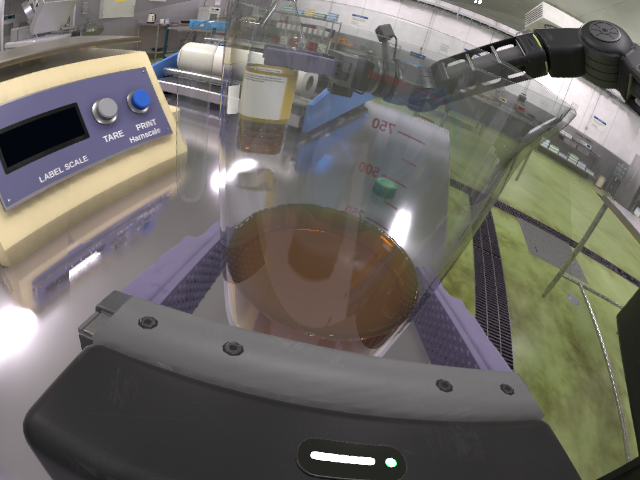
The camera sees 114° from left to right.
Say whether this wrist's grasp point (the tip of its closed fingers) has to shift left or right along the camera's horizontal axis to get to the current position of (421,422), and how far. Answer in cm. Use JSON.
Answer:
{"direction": "right", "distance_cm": 1.8}

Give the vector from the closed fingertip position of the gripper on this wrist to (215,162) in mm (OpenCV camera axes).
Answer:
(-154, -126, 253)

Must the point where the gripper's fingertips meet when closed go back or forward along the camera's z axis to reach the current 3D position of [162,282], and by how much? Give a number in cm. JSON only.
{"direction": "back", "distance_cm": 8.6}

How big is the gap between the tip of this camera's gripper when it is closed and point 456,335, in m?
0.09

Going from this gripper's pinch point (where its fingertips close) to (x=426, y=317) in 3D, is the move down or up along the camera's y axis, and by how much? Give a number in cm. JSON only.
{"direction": "down", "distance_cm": 2.6}

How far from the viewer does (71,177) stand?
0.26 metres

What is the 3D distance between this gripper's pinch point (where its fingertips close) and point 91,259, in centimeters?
21.9

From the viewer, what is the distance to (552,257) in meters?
2.28

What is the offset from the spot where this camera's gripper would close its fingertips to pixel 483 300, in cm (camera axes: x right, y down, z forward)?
(91.7, 32.7, 143.6)

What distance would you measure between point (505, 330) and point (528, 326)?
0.675 ft

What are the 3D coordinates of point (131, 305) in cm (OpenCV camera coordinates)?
(-4.6, 1.6, 6.7)

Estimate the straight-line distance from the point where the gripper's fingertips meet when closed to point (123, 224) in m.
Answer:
0.23

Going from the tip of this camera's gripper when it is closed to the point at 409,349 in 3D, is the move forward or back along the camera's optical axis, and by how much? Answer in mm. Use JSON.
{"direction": "forward", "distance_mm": 67}

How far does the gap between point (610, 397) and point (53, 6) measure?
13.999 feet

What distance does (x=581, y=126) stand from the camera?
6845mm

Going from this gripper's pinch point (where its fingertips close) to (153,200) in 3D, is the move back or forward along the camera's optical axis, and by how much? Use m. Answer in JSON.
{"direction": "forward", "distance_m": 0.149}

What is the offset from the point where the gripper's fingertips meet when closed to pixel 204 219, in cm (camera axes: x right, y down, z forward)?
(-12.6, -3.5, 14.3)

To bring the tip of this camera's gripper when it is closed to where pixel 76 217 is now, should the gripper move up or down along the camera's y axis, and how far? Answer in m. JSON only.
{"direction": "up", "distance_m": 0.037}

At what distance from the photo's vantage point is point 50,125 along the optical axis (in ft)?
0.76

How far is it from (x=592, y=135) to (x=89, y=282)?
36.393ft
